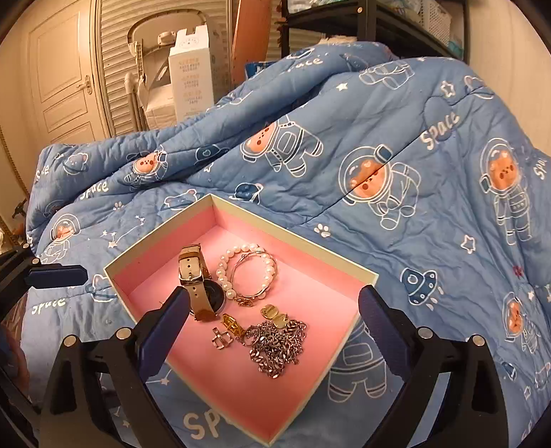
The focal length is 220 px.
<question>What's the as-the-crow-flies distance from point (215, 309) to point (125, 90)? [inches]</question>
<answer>58 in or so.</answer>
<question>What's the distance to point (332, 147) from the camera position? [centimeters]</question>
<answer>Close to 24 cm.</answer>
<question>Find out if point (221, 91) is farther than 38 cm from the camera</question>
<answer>Yes</answer>
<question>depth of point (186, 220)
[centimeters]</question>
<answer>23 cm from the camera.</answer>
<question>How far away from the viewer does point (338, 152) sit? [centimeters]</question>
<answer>24 cm.</answer>
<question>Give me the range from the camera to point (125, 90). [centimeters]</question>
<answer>Depth: 94 cm.</answer>
